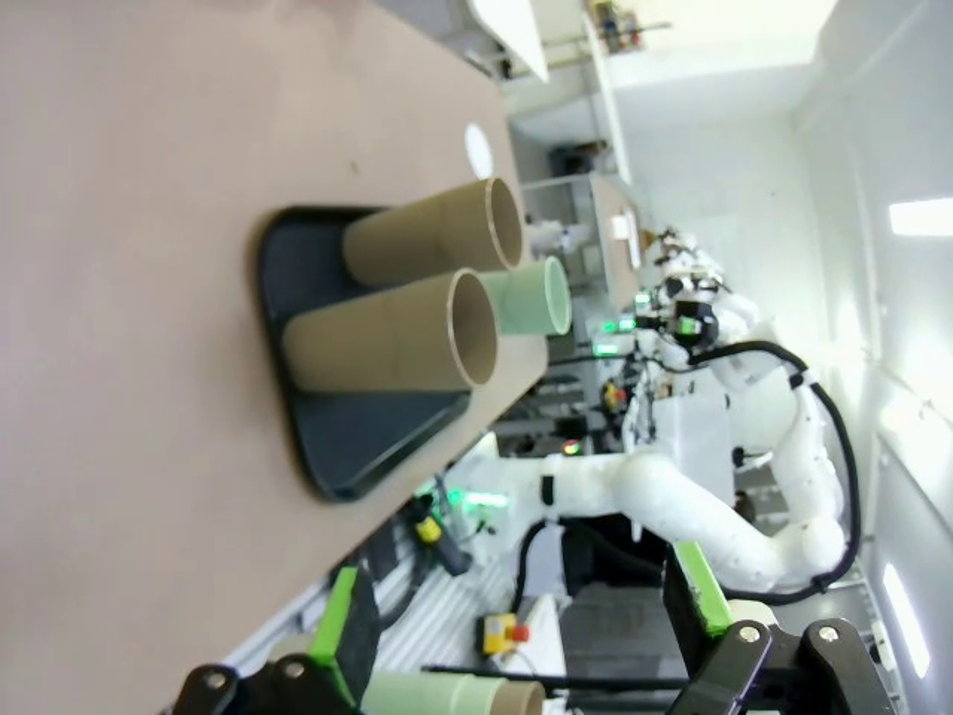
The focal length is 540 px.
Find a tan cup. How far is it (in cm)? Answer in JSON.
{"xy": [468, 227], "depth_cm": 43.6}
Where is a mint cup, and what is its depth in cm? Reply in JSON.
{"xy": [530, 298], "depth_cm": 56.7}
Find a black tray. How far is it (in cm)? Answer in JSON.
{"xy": [352, 438], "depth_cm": 49.2}
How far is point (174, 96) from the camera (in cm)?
32.1
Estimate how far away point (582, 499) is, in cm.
92.1
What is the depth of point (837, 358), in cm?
421.0
